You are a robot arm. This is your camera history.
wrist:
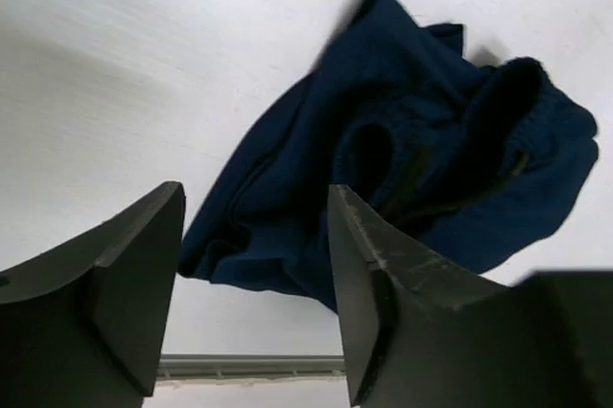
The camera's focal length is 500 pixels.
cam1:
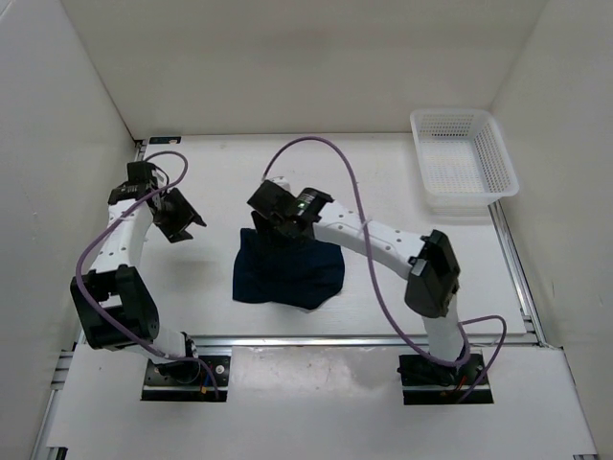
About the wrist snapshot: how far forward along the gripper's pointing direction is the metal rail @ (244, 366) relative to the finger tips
40 mm
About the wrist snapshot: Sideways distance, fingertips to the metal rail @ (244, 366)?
20 mm to the left
